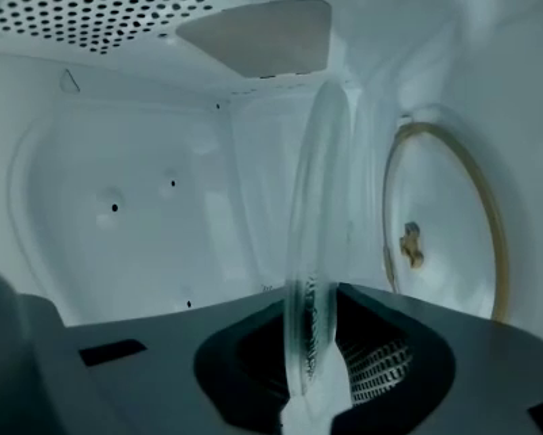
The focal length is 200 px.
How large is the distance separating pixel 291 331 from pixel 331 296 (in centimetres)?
2.6

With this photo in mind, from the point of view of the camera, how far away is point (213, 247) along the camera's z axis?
0.824 ft

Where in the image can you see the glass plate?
(316, 206)

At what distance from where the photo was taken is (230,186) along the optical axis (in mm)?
273

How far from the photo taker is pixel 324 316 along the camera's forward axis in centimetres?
9.5

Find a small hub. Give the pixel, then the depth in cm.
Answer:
(409, 244), 13.6 cm

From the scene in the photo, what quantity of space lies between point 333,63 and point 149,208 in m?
0.194

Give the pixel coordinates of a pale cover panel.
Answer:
(262, 35)

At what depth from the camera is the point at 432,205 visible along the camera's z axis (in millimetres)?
102

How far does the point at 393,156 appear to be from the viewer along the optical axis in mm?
145

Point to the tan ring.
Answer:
(486, 226)

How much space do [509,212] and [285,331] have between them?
10.4 cm

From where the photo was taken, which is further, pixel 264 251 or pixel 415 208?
pixel 264 251

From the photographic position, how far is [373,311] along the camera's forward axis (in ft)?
0.243

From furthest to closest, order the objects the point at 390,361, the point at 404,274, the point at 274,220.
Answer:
the point at 274,220
the point at 404,274
the point at 390,361

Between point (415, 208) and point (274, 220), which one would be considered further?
point (274, 220)

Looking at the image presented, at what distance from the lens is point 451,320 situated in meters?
0.054

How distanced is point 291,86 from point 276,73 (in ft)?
0.125

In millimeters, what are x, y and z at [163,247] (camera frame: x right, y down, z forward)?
(-101, 29, 193)

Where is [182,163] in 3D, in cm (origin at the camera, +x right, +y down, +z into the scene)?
(-9.5, -5.3, 21.1)

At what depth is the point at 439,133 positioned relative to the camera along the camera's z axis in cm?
7.7
